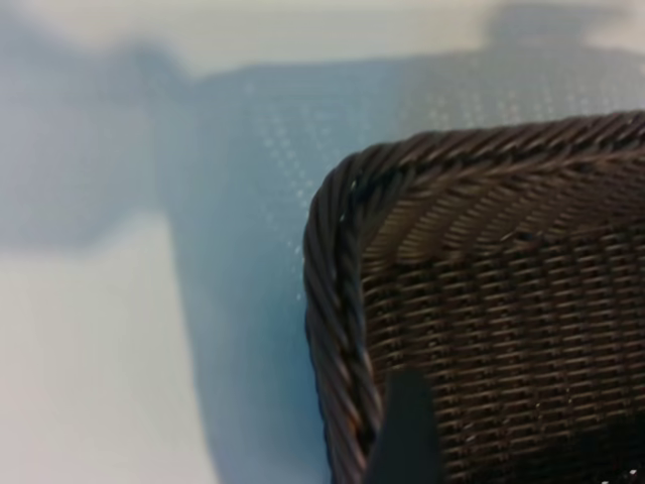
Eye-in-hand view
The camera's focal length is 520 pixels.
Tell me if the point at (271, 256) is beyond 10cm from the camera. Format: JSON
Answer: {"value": true}
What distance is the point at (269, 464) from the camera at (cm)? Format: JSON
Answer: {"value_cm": 13.2}
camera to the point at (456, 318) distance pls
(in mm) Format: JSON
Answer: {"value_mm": 145}
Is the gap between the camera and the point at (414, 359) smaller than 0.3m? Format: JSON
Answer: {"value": true}
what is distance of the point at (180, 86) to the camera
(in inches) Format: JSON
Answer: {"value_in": 5.2}
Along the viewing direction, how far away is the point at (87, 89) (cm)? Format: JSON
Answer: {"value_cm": 12.3}
